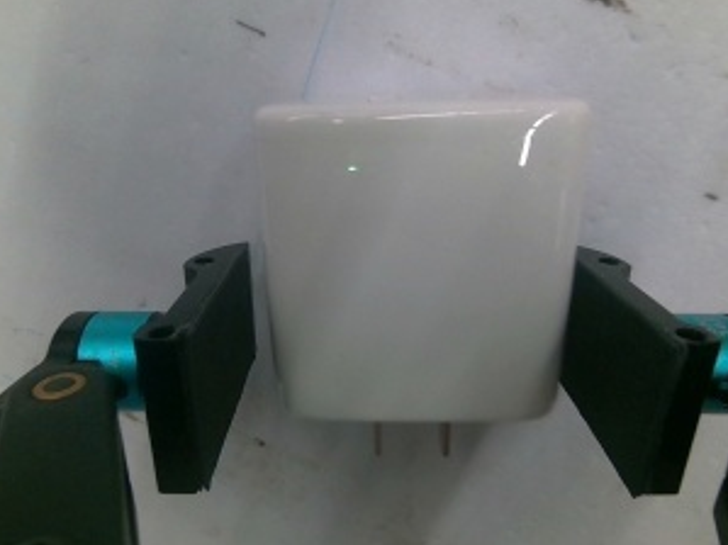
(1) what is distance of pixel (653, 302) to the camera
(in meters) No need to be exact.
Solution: ~0.07 meters.
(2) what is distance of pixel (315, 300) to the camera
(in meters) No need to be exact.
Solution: ~0.07 meters.
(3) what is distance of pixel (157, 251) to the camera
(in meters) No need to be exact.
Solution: ~0.10 meters.
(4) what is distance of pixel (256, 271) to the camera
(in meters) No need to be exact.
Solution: ~0.10 meters.
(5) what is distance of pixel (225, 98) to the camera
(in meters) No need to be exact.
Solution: ~0.09 meters.
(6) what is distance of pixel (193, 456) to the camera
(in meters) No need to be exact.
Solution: ~0.07 meters.
